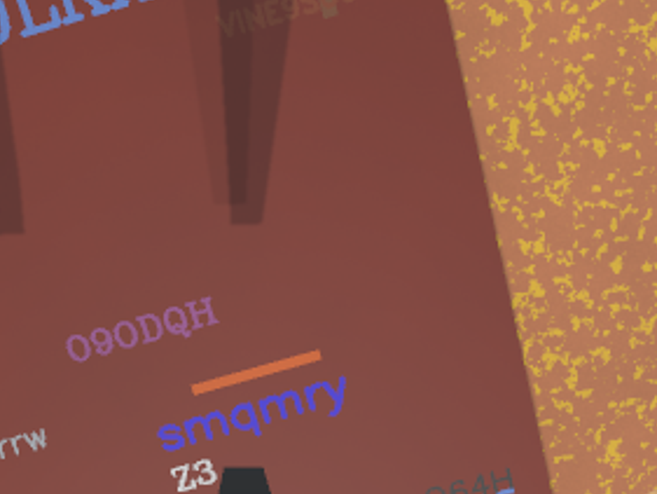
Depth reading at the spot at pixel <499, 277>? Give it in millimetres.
162 millimetres
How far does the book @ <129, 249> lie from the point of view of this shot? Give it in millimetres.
153 millimetres
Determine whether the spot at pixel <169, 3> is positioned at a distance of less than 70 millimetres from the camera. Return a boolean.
False
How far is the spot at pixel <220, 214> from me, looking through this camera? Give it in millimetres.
154 millimetres
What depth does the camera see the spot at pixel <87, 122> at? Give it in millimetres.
148 millimetres
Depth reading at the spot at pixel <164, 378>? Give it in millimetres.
160 millimetres
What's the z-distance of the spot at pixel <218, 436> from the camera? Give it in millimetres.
163 millimetres
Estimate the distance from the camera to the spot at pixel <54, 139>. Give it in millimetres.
148 millimetres
